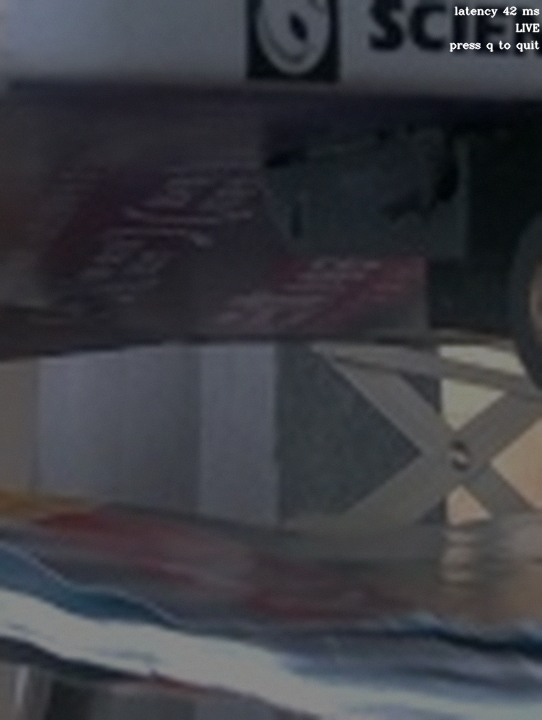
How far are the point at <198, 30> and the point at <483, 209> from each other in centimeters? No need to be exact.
2 cm
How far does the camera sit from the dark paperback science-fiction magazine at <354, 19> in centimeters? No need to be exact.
7 cm
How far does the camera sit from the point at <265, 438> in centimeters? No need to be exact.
173 cm
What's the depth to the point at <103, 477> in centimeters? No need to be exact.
210 cm
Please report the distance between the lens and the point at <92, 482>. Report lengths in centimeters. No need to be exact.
214 cm
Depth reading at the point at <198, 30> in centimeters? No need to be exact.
6 cm
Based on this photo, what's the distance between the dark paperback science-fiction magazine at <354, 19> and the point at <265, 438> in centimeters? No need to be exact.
167 cm
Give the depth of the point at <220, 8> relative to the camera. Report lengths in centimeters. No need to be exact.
6 cm
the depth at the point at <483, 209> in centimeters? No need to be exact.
8 cm
